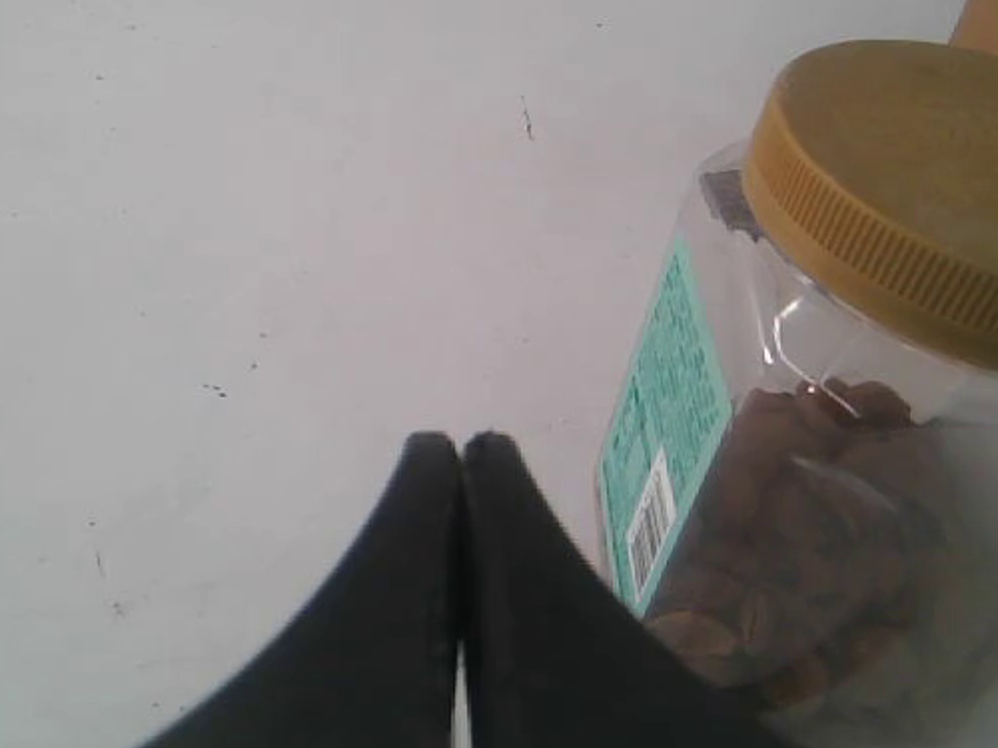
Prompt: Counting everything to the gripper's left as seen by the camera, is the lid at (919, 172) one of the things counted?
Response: no

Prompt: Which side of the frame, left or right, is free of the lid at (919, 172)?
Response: left

